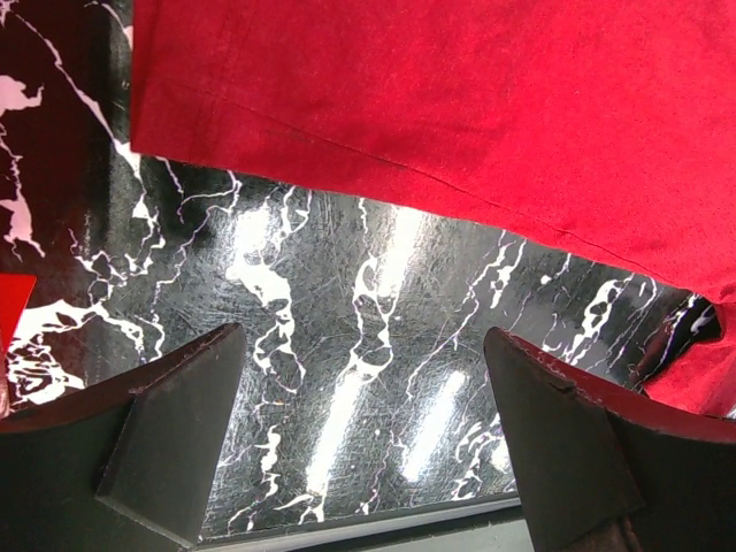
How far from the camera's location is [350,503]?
11.70 inches

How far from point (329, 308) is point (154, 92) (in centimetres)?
11.2

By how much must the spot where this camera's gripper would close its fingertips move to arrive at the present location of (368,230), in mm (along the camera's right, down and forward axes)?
(1, -41, 47)

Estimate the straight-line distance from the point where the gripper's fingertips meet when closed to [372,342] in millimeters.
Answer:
82

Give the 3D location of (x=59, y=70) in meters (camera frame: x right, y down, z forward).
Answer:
(-0.091, -0.061, 0.130)

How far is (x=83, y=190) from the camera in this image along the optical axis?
0.148 metres

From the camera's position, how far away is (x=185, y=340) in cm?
19.0

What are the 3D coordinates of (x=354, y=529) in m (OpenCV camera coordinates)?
(-0.011, 0.178, 0.318)

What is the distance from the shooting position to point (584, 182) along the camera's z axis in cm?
22.2

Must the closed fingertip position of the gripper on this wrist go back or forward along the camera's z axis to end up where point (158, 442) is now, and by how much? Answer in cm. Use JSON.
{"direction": "back", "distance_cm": 6.0}

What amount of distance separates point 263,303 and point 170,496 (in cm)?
10.6

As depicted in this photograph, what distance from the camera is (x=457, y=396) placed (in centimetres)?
28.0

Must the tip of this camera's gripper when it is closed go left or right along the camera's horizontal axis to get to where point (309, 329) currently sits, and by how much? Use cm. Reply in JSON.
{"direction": "left", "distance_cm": 2.6}

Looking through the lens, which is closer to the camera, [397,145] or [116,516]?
[116,516]

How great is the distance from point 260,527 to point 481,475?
168mm

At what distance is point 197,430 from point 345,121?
0.115m

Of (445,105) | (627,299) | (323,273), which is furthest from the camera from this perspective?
(627,299)

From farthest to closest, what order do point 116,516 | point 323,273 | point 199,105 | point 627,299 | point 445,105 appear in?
point 627,299 → point 323,273 → point 445,105 → point 199,105 → point 116,516

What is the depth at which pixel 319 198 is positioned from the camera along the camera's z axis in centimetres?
18.0

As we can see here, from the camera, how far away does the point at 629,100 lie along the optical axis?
0.207m

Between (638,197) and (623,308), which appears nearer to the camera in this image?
(638,197)

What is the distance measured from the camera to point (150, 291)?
17.4 cm

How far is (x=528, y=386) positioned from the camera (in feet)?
0.368

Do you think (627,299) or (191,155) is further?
(627,299)

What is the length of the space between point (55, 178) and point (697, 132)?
0.957 ft

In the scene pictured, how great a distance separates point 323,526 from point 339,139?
0.256 meters

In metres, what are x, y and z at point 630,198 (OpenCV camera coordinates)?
(0.140, -0.044, 0.239)
